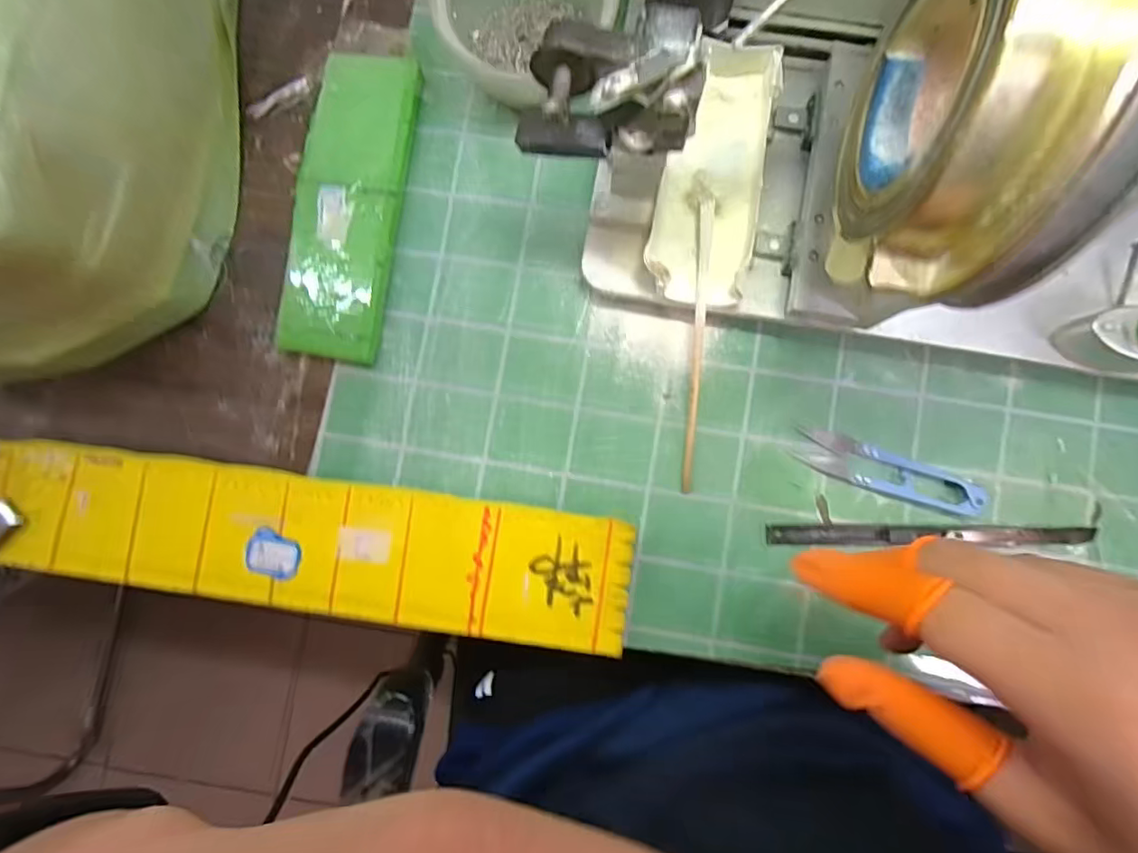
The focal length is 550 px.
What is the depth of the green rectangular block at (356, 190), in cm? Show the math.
Opposite edges: (372, 56), (323, 357)
Actual size parallel to the image plane ≈ 17.7 cm
Size in the image = sqrt((372 - 323)^2 + (357 - 56)^2) = 305 px
Distance = focal length * actual size / size in the image = 550 * 17.7 / 305 = 31.9 cm
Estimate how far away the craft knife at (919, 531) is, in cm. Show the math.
Opposite edges: (765, 533), (1095, 533)
Actual size parallel to the image plane ≈ 18.3 cm
Size in the image = 1095 - 765 = 330 px
Distance = focal length * actual size / size in the image = 550 * 18.3 / 330 = 30.5 cm
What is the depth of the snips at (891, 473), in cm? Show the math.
Opposite edges: (795, 430), (989, 500)
Actual size parallel to the image plane ≈ 11.4 cm
Size in the image = sqrt((989 - 795)^2 + (500 - 430)^2) = 206 px
Distance = focal length * actual size / size in the image = 550 * 11.4 / 206 = 30.4 cm
